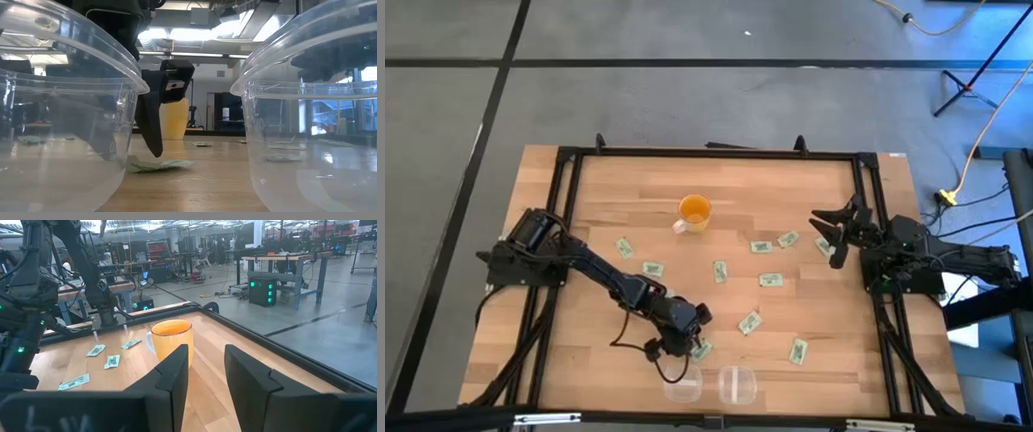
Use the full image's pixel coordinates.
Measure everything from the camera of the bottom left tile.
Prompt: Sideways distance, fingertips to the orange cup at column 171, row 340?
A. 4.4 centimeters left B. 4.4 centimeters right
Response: A.

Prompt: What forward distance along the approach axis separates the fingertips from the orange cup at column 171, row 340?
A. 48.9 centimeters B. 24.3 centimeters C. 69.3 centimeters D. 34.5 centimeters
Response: B.

